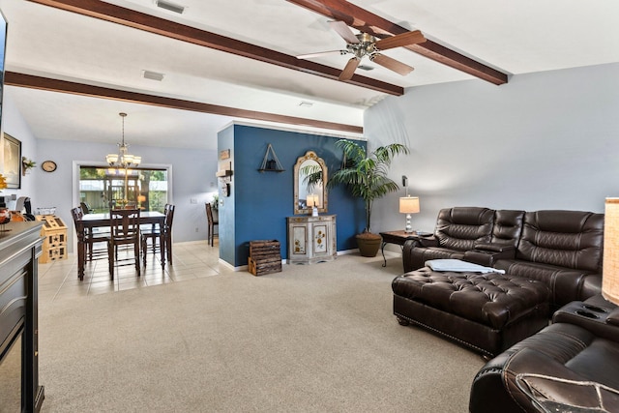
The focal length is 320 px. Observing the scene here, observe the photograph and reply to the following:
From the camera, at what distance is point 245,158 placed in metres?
4.95

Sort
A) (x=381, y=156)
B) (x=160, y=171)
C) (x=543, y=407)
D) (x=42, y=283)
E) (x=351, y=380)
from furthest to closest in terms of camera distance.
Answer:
1. (x=160, y=171)
2. (x=381, y=156)
3. (x=42, y=283)
4. (x=351, y=380)
5. (x=543, y=407)

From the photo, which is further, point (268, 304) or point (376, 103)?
point (376, 103)

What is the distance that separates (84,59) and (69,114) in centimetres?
225

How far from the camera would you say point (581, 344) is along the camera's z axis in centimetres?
157

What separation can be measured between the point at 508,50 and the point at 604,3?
3.36 feet

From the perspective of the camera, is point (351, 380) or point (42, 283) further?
point (42, 283)

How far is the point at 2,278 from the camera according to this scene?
120cm

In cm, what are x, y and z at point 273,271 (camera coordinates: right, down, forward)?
(-54, 96, 470)

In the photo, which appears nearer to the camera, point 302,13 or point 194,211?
point 302,13

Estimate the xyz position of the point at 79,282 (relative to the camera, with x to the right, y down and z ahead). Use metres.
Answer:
(-3.07, 1.02, 4.23)

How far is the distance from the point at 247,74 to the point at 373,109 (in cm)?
277

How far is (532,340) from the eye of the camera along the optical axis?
5.34 feet

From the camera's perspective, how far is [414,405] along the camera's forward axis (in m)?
1.78

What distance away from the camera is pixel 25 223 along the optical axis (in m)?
1.67

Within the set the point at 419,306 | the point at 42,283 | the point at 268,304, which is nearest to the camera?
the point at 419,306

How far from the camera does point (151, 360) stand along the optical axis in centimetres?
228

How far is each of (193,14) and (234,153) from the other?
208 cm

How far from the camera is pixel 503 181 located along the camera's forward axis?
4445 millimetres

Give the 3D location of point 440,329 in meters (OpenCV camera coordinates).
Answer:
(1.03, 0.97, 2.49)

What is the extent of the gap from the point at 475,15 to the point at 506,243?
2.53m

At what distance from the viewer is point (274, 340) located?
8.39 feet

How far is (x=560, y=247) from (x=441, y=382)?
2.44 m
